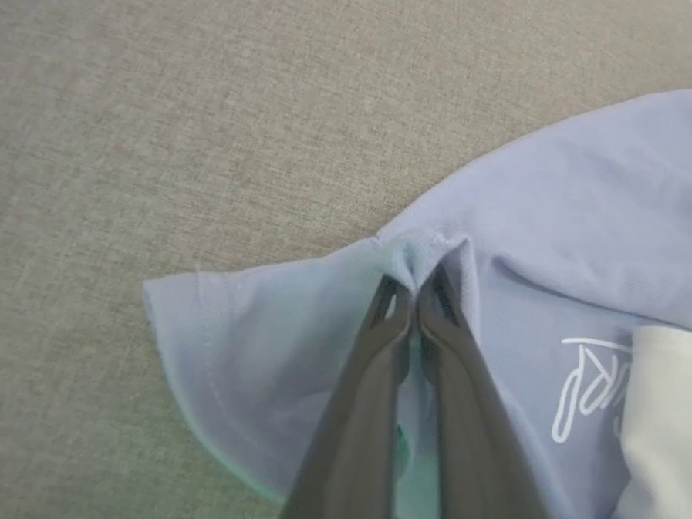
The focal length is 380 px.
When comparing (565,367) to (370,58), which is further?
(370,58)

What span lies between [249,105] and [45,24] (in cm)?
7.8

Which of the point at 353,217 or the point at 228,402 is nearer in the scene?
the point at 228,402

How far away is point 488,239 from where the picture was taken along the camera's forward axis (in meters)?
0.14

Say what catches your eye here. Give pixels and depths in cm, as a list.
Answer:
- garment (640, 210): 15.4 cm

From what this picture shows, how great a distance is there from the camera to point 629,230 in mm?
150

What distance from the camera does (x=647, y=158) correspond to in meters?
0.16

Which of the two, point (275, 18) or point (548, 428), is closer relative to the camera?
point (548, 428)

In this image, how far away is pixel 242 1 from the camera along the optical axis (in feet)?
0.52

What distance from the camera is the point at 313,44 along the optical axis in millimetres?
157

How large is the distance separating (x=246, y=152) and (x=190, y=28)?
0.191 ft

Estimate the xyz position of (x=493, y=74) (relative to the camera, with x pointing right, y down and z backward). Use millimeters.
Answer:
(71, -90, -170)

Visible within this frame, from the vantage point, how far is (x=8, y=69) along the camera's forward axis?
13.6 cm

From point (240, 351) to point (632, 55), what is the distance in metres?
0.26

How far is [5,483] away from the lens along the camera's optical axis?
0.11 meters

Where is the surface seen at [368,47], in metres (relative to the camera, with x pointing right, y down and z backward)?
(0.010, -0.094, -0.161)

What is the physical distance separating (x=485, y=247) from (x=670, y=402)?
80 mm

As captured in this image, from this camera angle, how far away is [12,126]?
0.429 ft
